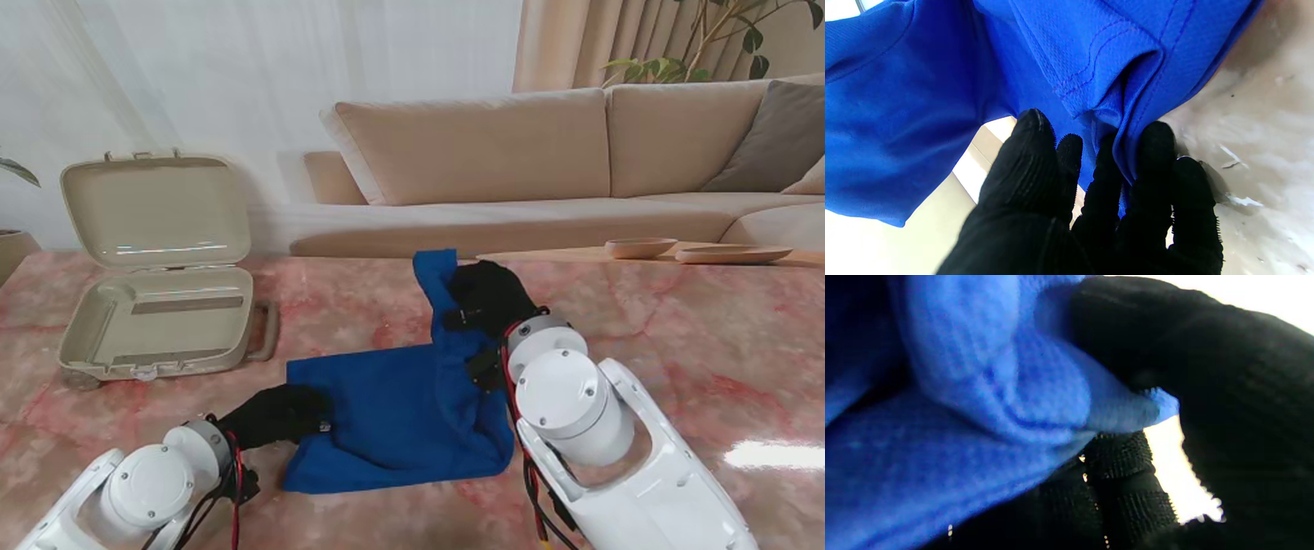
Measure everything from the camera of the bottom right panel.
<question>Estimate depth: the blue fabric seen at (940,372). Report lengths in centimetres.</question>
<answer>approximately 6.6 cm</answer>
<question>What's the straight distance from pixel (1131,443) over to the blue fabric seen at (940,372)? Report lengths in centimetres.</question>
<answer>approximately 6.6 cm</answer>
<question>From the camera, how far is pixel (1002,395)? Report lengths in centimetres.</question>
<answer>approximately 6.9 cm</answer>
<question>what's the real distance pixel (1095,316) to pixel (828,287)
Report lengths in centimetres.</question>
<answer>approximately 6.3 cm</answer>
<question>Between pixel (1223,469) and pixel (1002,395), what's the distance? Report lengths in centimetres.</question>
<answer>approximately 4.5 cm</answer>
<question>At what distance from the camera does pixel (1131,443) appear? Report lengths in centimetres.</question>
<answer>approximately 10.9 cm</answer>
